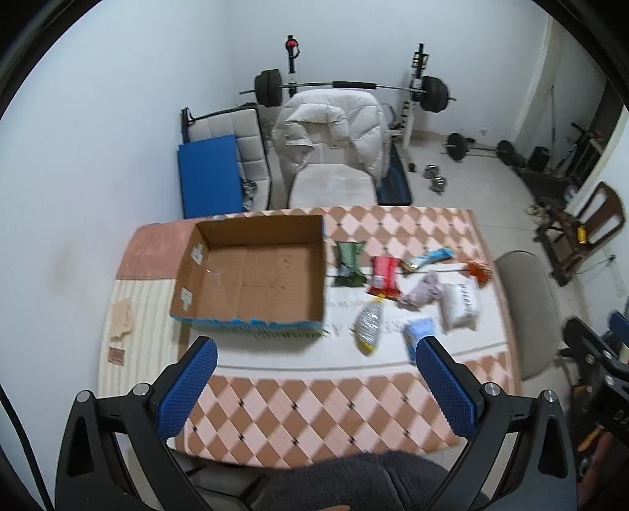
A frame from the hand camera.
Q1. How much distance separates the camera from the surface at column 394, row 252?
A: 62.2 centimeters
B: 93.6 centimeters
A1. A

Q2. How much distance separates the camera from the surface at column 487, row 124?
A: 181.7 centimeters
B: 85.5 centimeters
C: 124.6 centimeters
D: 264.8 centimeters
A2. A

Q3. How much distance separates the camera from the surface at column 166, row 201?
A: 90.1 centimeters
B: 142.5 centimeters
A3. A

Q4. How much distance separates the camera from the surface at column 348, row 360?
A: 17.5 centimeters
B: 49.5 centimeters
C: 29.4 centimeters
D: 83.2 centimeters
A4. B

